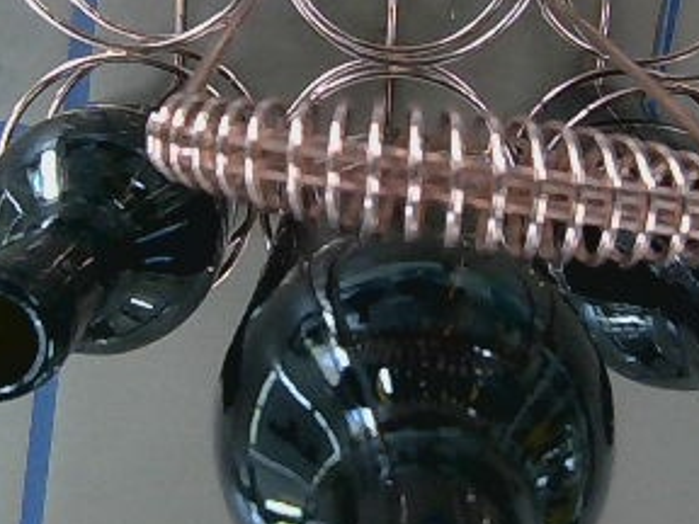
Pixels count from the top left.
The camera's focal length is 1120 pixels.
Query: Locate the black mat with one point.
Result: I can't spot any black mat.
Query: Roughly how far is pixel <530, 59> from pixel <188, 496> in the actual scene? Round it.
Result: Approximately 25 cm.
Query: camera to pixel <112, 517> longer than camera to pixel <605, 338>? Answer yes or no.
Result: yes
